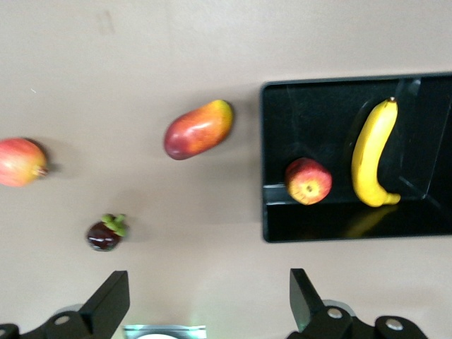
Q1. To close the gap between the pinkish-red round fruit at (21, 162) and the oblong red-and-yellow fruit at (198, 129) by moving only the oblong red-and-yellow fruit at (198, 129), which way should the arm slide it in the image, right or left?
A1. left

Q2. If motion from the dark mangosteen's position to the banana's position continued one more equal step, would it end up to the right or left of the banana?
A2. right

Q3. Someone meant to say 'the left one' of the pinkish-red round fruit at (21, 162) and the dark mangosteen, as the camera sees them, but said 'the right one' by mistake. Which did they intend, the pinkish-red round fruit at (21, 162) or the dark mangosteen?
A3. the pinkish-red round fruit

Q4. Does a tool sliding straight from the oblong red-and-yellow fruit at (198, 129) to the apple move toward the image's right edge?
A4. yes

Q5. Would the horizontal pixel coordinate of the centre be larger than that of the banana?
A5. no

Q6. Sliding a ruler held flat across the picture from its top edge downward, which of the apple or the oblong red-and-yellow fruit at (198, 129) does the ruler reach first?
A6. the oblong red-and-yellow fruit

